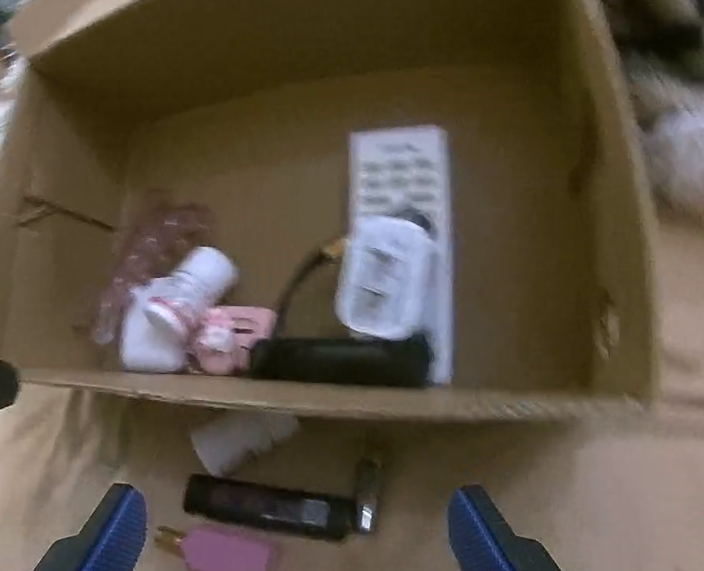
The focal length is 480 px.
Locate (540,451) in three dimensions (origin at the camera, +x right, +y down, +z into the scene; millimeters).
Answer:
(79, 64, 179)

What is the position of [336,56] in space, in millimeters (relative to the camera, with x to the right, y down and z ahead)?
(-5, -127, 244)

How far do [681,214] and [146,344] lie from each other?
301 millimetres

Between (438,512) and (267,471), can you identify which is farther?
(267,471)

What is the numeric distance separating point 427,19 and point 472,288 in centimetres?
13.3

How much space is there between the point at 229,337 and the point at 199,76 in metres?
0.156

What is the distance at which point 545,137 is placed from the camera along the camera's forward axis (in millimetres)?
220

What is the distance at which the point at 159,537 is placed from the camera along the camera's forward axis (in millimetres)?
196

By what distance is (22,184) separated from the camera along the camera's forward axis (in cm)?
21.6

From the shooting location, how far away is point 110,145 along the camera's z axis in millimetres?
284

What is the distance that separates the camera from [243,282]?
0.252 metres

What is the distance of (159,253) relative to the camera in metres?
0.260

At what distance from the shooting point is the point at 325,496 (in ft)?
0.619

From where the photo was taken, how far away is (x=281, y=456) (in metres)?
0.206

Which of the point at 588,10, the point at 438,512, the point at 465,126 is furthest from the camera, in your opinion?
the point at 465,126

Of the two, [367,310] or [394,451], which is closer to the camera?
[367,310]

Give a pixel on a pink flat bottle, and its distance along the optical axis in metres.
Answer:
[231, 560], 0.176 metres

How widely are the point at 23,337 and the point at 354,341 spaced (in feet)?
0.578

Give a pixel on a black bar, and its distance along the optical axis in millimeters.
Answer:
[270, 507], 190 millimeters

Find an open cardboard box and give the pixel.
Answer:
(305, 392)
